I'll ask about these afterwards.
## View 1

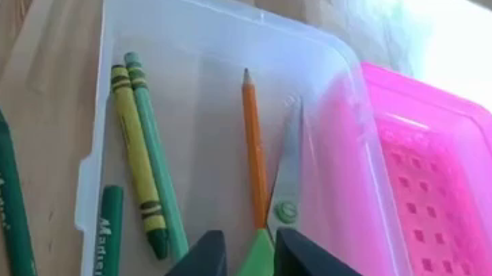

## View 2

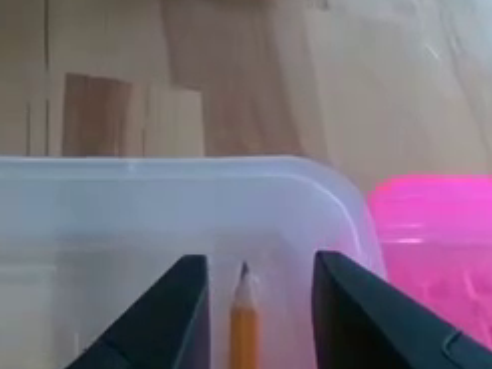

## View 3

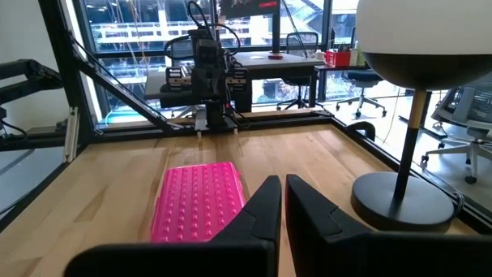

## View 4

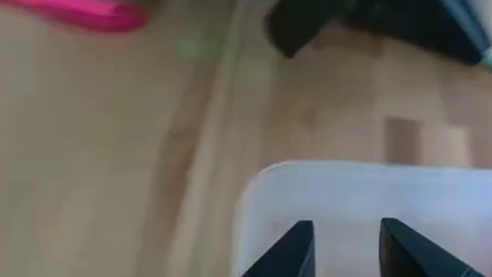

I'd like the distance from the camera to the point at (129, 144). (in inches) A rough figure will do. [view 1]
Around 7in
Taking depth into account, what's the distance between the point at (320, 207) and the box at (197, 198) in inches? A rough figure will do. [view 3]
Around 13in
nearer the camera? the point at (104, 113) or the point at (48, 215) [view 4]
The point at (48, 215)
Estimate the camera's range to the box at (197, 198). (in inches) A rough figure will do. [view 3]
Around 15in
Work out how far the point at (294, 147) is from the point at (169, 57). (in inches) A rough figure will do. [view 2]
Around 2in
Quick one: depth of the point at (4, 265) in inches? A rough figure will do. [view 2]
Around 6in
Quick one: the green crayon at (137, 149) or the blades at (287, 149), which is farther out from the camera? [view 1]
The blades
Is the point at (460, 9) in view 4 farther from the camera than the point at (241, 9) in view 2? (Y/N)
N
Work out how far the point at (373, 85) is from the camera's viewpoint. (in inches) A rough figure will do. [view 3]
Around 123in
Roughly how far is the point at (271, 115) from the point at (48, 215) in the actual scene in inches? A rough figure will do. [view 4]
Around 4in
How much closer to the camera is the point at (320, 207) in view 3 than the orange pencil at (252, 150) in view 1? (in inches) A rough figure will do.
6in
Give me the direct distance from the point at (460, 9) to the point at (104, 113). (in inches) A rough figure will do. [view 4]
Around 7in
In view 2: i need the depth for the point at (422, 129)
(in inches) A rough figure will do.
Around 9in
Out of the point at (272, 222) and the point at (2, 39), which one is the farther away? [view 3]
The point at (2, 39)
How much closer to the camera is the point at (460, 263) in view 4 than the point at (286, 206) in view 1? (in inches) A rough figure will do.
6in
